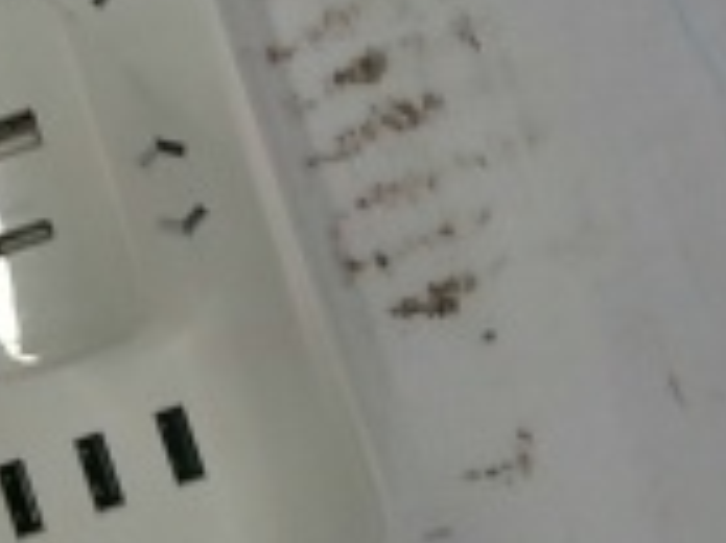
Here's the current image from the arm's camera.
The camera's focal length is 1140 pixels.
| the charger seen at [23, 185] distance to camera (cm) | 17.3 |
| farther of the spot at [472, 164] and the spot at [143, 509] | spot at [472, 164] |
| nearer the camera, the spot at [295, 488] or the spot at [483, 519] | spot at [295, 488] |
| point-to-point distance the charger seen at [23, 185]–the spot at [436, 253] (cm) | 7.8 |
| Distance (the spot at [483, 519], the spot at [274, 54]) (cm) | 9.5 |
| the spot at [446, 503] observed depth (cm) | 21.1 |
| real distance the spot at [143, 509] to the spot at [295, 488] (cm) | 2.5 |
